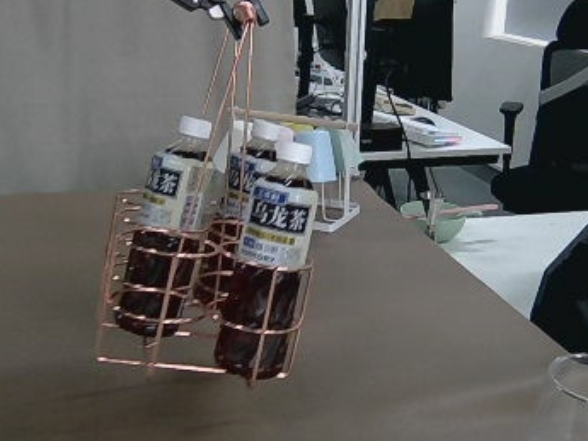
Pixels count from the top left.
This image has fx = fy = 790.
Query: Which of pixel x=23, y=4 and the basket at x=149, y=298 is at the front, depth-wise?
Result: The basket at x=149, y=298
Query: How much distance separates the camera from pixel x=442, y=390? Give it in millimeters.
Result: About 837 millimeters
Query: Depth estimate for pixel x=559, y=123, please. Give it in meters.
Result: About 3.333 meters
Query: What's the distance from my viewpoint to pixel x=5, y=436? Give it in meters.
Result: About 0.746 meters
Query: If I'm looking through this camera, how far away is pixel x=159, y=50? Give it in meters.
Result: About 2.054 meters
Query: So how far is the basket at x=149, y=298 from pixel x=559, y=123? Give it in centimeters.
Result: About 296.4 centimeters
